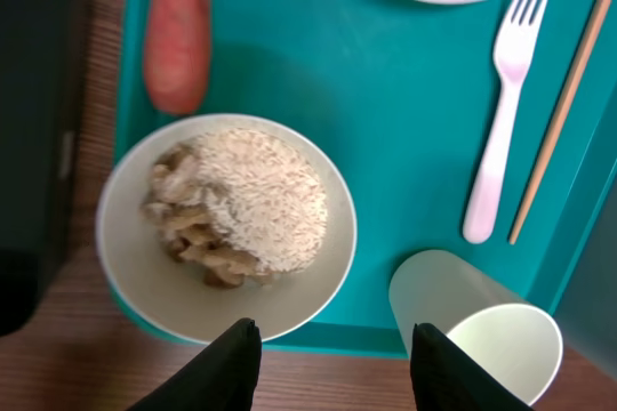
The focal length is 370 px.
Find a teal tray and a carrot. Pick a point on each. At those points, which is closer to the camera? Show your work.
Teal tray: pixel (367, 72), depth ≈ 21.0 cm
Carrot: pixel (177, 51), depth ≈ 16.5 cm
Compare the depths: 16.5 < 21.0
Closer to the camera: carrot
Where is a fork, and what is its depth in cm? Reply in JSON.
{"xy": [514, 45], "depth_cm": 21.3}
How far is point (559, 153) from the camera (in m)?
0.250
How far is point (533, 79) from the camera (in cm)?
22.9
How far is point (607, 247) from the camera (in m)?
0.247
